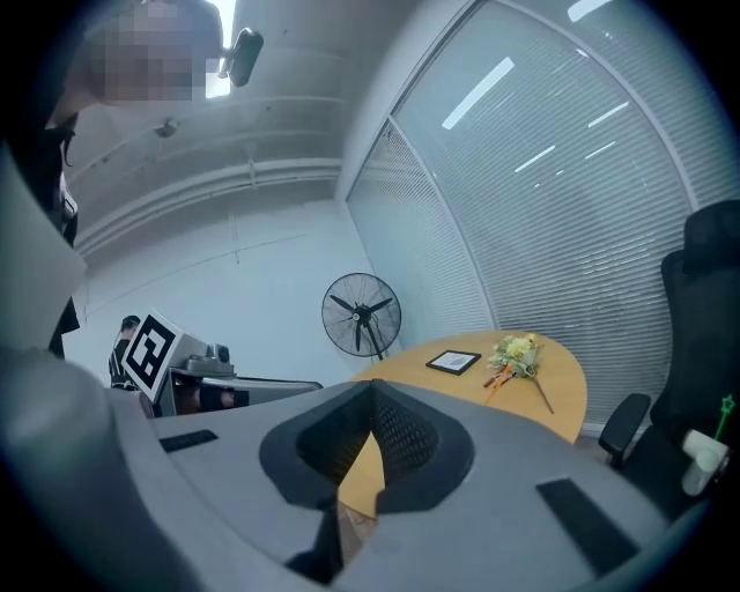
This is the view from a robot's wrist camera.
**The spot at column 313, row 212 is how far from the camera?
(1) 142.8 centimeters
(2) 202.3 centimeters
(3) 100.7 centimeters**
2

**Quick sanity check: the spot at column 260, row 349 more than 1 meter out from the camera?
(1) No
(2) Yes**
2

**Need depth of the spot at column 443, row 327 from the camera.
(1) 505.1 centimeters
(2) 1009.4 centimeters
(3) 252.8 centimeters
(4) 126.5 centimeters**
4

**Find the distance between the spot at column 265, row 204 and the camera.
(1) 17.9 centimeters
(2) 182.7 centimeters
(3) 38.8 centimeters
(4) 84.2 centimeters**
2

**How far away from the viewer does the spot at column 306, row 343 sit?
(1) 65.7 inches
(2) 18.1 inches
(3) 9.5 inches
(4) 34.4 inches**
1

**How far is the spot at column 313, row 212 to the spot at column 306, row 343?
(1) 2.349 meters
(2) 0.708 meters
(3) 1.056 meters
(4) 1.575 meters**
4

